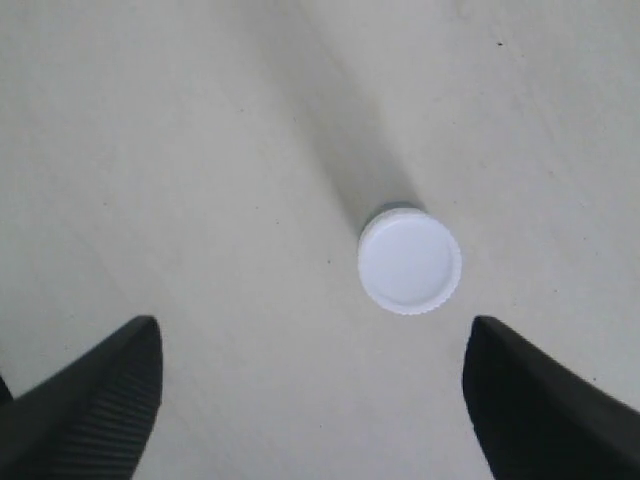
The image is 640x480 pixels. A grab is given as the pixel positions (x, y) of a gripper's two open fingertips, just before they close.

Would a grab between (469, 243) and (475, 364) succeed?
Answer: No

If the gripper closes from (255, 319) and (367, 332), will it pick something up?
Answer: No

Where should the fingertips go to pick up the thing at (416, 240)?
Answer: [[338, 278], [474, 226]]

